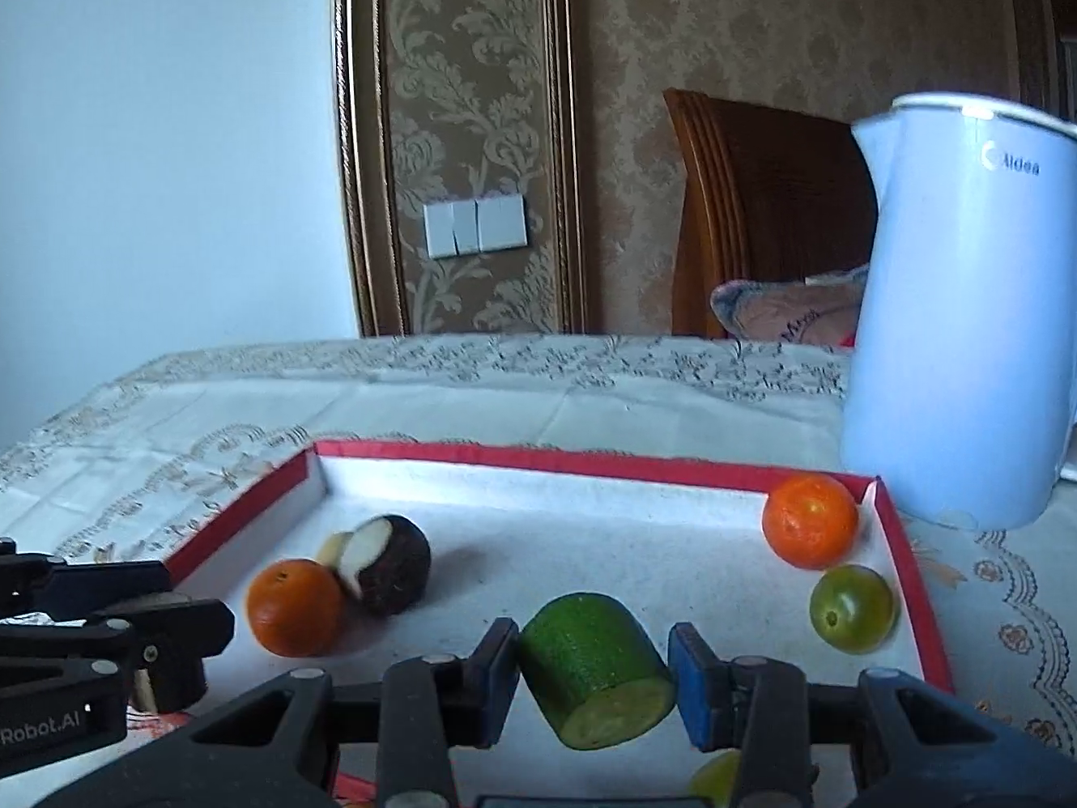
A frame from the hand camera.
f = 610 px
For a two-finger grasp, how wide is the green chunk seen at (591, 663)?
2.8 cm

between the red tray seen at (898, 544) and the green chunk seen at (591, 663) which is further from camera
the red tray

